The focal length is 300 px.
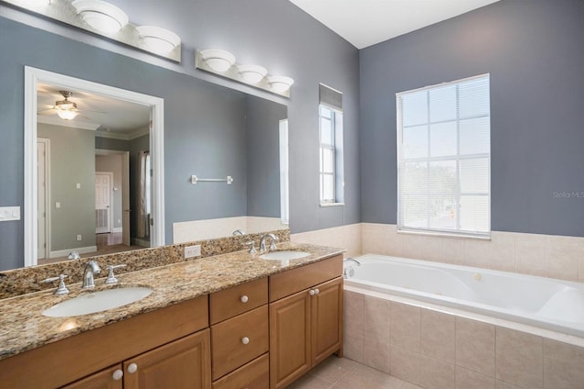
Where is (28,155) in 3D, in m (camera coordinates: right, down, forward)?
(-1.18, -0.17, 1.36)

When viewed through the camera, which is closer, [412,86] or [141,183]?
[141,183]

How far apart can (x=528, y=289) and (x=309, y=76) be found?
2777 millimetres

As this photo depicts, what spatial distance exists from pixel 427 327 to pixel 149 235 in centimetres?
193

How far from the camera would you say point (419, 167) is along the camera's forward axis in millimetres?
3473

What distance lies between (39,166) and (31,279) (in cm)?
51

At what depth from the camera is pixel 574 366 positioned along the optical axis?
1620 millimetres

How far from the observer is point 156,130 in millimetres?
1852

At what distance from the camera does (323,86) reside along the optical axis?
3230 millimetres

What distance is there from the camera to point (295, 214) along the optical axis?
9.37ft

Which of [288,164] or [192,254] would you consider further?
[288,164]

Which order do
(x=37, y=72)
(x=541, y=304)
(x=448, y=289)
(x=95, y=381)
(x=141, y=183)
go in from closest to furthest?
(x=95, y=381) < (x=37, y=72) < (x=141, y=183) < (x=541, y=304) < (x=448, y=289)

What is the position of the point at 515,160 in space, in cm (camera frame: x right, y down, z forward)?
(207, -32, 281)

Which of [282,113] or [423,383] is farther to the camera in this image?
[282,113]

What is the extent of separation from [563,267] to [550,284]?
9.2 inches

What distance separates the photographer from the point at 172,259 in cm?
186

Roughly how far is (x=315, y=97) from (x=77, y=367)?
2.80m

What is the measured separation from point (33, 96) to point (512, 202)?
11.8ft

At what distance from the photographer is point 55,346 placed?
991 mm

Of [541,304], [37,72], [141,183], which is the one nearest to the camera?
[37,72]

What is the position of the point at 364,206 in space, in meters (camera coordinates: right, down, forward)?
(0.91, 0.16, 3.83)

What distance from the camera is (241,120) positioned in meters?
2.36

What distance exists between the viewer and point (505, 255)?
289 cm
